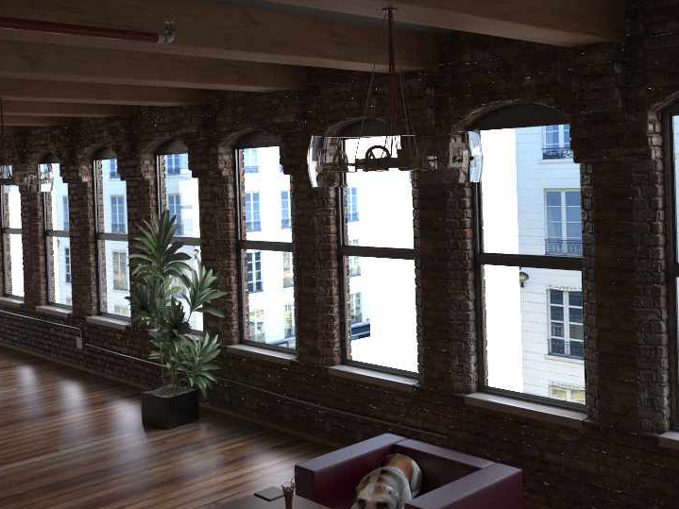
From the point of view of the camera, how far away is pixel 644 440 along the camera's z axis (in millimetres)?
5427

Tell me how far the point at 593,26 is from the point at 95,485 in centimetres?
496

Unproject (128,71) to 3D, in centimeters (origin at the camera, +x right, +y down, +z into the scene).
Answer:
(-155, -134, 601)

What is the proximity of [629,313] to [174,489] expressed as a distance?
360 cm

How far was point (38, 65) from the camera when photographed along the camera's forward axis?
552 centimetres

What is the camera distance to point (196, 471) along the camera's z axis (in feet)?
22.7

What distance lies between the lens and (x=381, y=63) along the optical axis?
5.77m

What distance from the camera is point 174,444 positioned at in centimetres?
763

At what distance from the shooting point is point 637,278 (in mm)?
5353

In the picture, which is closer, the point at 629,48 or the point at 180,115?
the point at 629,48

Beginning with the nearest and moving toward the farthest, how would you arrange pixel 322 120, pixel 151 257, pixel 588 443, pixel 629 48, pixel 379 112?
pixel 629 48, pixel 588 443, pixel 379 112, pixel 322 120, pixel 151 257

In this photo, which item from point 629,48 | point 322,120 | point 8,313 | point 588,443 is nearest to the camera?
point 629,48

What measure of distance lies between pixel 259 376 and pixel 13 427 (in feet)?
8.17

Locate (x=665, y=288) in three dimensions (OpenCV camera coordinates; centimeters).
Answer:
(204, 21, 536)

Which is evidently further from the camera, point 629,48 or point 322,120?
point 322,120

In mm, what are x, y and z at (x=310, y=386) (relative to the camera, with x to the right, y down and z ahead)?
(-267, 1181, 7632)

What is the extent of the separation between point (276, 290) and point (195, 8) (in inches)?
153

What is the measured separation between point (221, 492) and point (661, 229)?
368 cm

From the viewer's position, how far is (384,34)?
5.78 meters

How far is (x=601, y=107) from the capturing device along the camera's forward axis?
17.2ft

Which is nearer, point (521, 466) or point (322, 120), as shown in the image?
point (521, 466)

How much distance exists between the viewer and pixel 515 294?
20.3ft

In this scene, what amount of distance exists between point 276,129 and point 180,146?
6.12 ft
